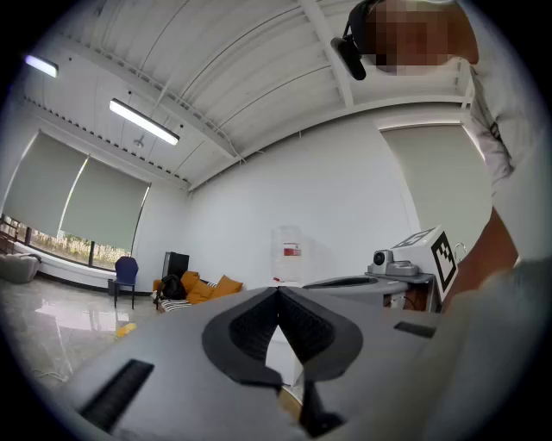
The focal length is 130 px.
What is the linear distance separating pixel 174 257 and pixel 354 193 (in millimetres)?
3140

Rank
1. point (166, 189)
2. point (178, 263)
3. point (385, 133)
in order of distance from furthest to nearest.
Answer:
point (166, 189) → point (178, 263) → point (385, 133)

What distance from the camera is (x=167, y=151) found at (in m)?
2.05

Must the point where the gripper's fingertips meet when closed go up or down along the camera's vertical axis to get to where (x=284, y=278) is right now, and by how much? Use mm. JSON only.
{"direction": "down", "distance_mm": 414}

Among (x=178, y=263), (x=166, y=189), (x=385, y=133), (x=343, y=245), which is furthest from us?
(x=166, y=189)

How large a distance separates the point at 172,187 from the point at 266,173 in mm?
2869

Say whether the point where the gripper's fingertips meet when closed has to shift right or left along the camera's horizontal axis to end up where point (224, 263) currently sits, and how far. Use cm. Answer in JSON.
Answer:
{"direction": "left", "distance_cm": 75.8}

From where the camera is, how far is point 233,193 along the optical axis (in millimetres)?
2150

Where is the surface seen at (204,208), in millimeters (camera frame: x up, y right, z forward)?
(255, -1553, 2602)

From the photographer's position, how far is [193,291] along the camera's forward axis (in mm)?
1591

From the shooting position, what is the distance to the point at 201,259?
6.940 feet

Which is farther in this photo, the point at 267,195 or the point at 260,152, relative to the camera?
the point at 260,152

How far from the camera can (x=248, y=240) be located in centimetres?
163.1

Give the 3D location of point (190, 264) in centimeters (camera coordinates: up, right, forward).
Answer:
(-92.7, -177.3, 230.6)

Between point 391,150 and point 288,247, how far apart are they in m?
1.47

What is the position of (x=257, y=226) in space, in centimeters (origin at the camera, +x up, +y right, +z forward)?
(-9.1, -24.3, 162.4)

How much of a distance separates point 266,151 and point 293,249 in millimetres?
1766

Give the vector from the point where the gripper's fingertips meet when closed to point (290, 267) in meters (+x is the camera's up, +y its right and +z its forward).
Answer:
(-0.324, 0.098, 0.881)

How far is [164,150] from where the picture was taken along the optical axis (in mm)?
2013

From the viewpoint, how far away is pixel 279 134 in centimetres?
172.7

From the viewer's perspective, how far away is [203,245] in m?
2.20

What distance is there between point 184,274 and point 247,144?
8.794ft

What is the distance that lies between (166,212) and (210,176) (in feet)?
4.93

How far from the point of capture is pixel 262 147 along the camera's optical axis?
6.444 ft

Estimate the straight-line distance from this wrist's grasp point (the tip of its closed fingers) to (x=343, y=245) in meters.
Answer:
1.10

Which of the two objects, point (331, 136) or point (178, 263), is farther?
point (178, 263)
